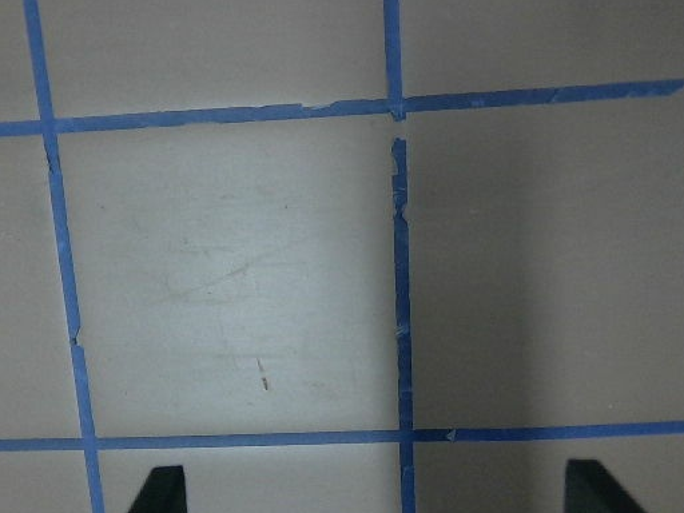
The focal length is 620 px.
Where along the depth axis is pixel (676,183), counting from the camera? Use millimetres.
419 mm
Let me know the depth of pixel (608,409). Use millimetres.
453 mm
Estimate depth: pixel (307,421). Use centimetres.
46.1 cm
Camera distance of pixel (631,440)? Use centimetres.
45.7 cm
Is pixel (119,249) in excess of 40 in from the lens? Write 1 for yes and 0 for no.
0
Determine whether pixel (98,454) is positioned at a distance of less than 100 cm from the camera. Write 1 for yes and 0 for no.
1
